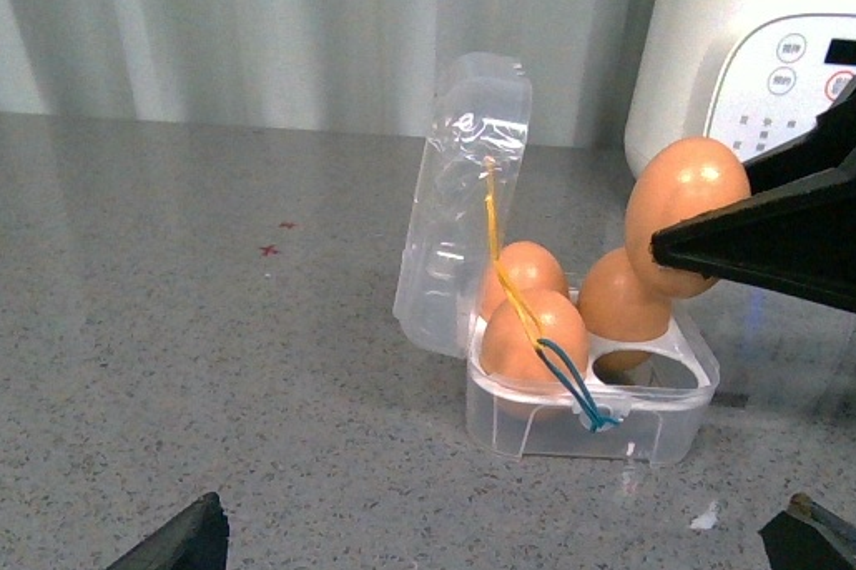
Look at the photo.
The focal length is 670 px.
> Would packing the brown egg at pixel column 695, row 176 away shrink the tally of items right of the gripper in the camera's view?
yes
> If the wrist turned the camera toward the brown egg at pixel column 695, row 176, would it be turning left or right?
right
